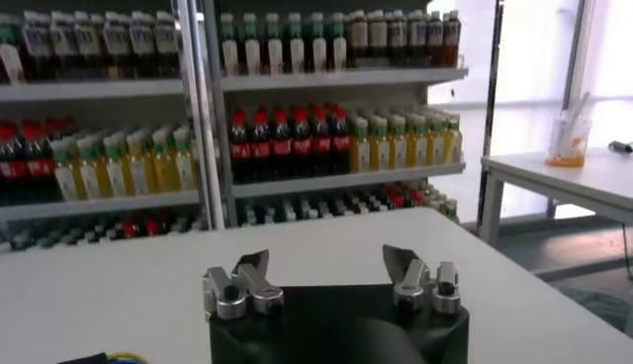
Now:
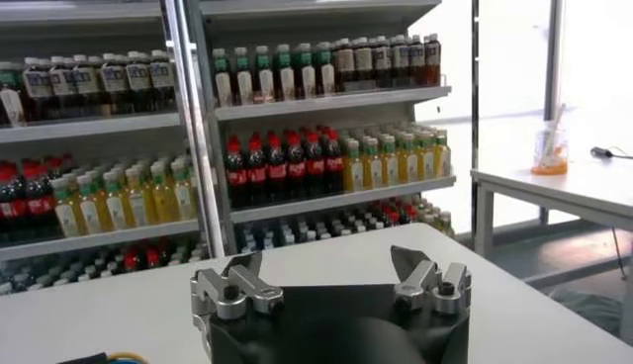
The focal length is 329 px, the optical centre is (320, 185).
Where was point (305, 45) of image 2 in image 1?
[317, 16]
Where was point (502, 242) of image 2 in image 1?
[506, 234]
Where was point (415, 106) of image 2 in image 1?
[429, 88]
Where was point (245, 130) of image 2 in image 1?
[251, 102]
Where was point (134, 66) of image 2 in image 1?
[137, 28]
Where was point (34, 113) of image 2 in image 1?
[34, 71]
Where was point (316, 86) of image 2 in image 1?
[326, 60]
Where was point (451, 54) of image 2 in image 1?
[471, 34]
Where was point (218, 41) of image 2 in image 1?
[226, 4]
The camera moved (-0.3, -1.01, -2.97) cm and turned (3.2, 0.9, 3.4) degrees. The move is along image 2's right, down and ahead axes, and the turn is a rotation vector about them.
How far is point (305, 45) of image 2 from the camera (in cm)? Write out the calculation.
Same point in image 1: (317, 16)
Lens distortion: small
With the camera's turn undone = (317, 16) rotated by (-3.2, -0.9, -3.4) degrees = (303, 39)
Disparity in y = 39 - 45 = -6 px, too small to triangulate
Estimated depth ≈ 115.4 cm
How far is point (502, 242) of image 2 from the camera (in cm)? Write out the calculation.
Same point in image 1: (506, 234)
Lens distortion: small
With the camera's turn undone = (506, 234) rotated by (-3.2, -0.9, -3.4) degrees = (504, 241)
Disparity in x = 504 - 502 = 2 px, too small to triangulate
Estimated depth ≈ 218.9 cm
